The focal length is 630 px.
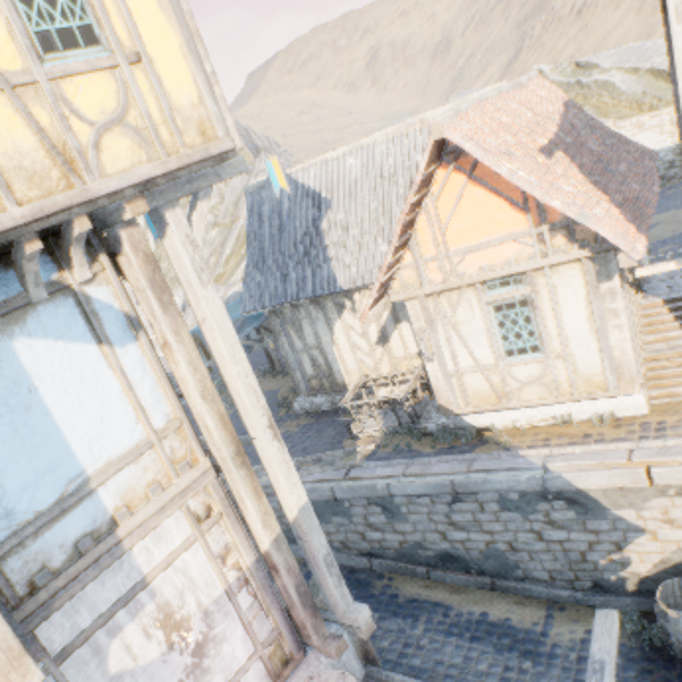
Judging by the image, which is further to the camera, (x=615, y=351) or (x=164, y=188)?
(x=615, y=351)

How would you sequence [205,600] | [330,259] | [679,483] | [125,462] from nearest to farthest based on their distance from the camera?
[125,462] → [205,600] → [679,483] → [330,259]

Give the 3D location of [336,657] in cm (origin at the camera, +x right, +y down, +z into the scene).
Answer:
(-6, 408, 765)

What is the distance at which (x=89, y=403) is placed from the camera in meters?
6.00

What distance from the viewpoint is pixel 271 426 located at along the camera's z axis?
7.58m

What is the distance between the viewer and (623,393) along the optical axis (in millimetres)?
12615

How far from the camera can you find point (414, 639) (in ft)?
40.5

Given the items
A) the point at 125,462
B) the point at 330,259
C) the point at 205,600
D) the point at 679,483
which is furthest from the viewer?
the point at 330,259

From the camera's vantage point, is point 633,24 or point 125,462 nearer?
point 125,462

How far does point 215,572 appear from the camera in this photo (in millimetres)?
6888

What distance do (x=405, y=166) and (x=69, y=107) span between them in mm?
11764

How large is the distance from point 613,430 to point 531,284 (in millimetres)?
3209

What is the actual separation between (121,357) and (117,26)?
304cm

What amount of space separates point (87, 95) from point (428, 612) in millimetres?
11486

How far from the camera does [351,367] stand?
704 inches

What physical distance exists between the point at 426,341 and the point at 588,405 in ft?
11.3

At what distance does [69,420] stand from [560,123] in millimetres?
13351

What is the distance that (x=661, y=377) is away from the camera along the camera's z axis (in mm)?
12944

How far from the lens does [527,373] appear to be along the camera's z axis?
43.5 feet

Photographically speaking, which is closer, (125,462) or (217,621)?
(125,462)

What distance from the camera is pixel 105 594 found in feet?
19.2

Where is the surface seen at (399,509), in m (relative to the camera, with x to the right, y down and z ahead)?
(1.26, 3.74, 13.55)

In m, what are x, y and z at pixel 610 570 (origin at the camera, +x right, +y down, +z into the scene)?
(5.18, 4.47, 12.01)
